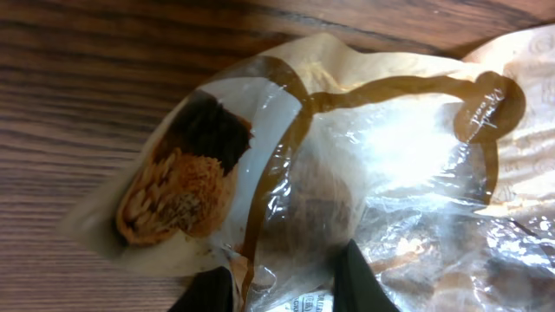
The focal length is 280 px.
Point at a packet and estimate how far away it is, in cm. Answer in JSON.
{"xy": [334, 144], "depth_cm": 8.0}
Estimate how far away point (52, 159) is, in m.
0.089
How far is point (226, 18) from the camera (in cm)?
7.4
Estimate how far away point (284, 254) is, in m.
0.077
